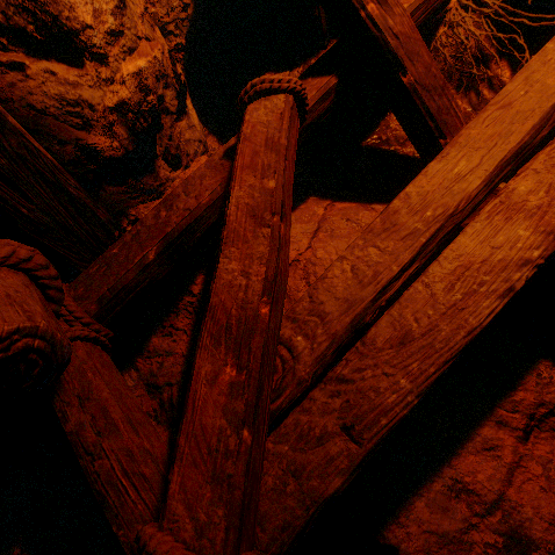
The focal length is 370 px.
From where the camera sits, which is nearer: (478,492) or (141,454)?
(141,454)

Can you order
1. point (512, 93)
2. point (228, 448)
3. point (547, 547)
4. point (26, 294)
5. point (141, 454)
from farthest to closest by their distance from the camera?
point (512, 93), point (547, 547), point (26, 294), point (141, 454), point (228, 448)

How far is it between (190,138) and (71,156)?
64 cm

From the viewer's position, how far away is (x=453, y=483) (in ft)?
4.36

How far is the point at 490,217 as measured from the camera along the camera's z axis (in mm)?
1339

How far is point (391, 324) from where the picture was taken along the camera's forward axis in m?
1.24

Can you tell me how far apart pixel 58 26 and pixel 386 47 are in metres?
1.21

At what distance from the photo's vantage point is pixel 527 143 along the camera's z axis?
147 centimetres

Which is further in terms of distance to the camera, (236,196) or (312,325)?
(312,325)

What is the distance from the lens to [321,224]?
6.23 ft

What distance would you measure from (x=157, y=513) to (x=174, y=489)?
20cm

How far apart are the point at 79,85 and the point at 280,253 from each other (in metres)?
0.92

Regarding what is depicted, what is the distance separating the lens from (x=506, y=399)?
1422 mm

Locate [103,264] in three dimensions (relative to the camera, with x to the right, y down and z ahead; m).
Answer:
(-0.72, -0.05, 1.47)

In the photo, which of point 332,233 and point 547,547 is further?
point 332,233

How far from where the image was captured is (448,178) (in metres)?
1.46

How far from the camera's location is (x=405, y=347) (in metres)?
1.20

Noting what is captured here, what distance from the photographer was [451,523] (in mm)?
1275

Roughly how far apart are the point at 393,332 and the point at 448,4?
5.65 feet

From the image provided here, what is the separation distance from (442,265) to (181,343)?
1.13 meters

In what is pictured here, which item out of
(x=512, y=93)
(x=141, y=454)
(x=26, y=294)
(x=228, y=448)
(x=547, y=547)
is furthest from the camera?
(x=512, y=93)

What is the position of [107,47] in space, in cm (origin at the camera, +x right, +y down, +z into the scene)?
(-64, -86, 134)

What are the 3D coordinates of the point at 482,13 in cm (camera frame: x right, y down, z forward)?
(95, -124, 184)
